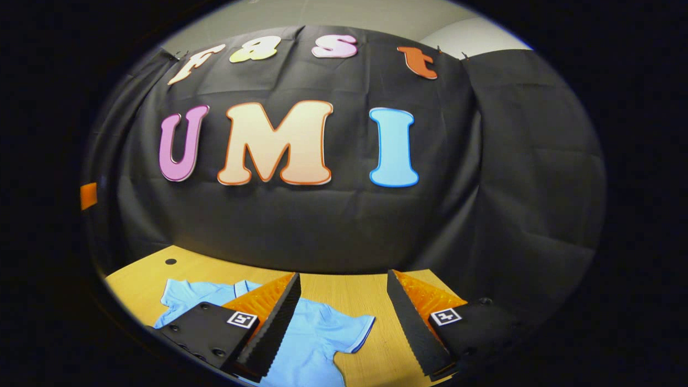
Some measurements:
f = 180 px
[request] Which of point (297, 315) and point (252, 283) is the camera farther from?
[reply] point (252, 283)
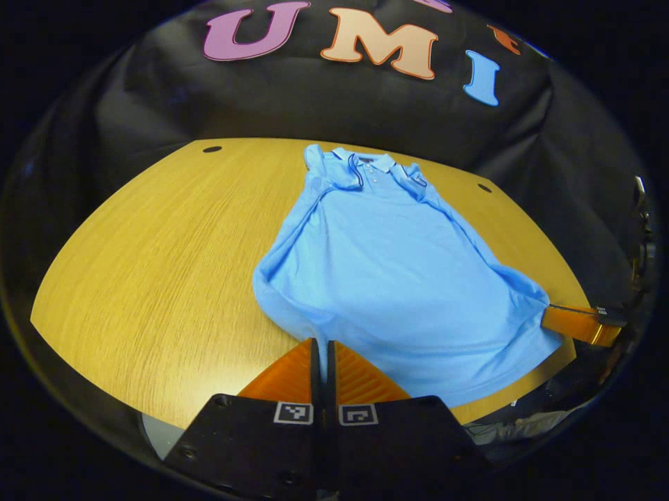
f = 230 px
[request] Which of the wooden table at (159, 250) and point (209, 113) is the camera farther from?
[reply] point (209, 113)
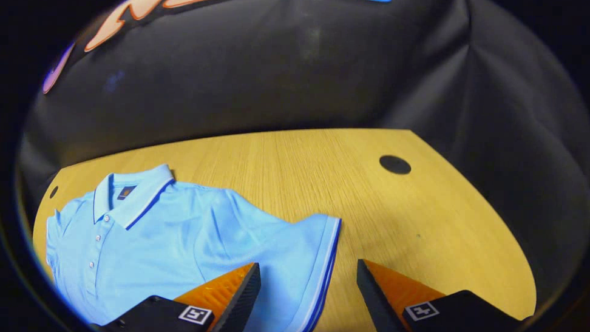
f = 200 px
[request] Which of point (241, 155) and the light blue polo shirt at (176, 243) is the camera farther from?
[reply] point (241, 155)
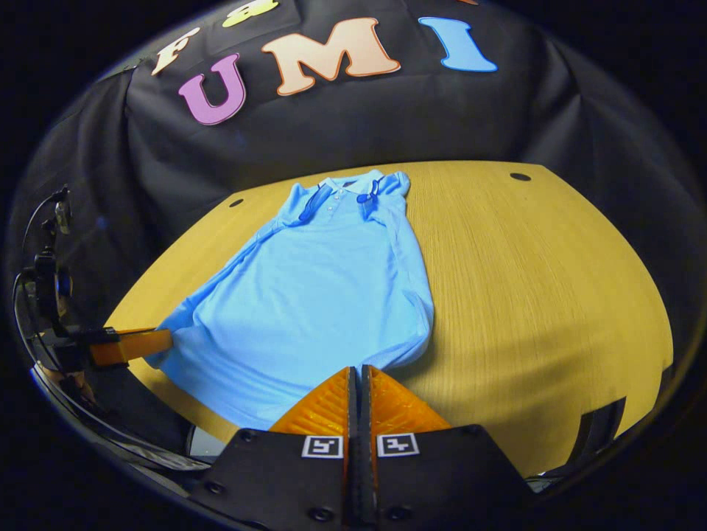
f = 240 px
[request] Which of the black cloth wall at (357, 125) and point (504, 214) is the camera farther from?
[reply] the black cloth wall at (357, 125)
